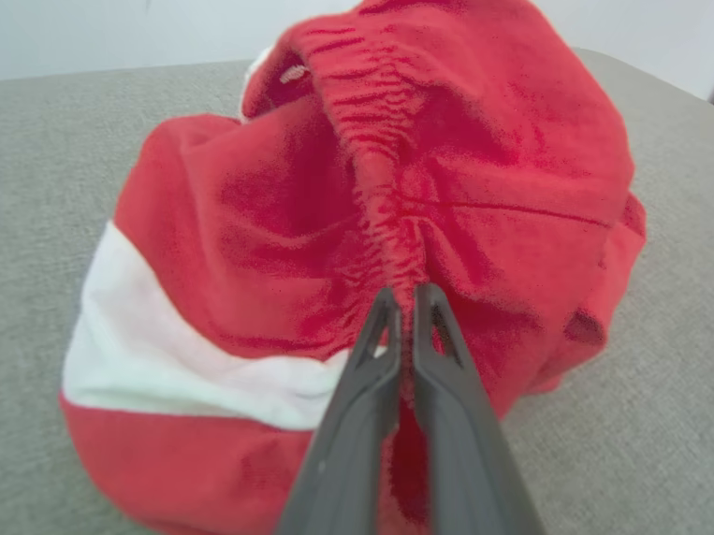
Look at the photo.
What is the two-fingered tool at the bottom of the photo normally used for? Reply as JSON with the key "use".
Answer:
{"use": "gripping and picking up objects"}
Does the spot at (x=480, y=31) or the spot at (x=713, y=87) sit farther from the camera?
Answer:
the spot at (x=713, y=87)
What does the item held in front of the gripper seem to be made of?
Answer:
It seems to be made of soft fabric.
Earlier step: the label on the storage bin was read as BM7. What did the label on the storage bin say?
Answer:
It said BM7.
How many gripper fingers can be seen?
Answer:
There are two gripper fingers.
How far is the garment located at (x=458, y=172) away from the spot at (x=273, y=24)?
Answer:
approx. 473 mm
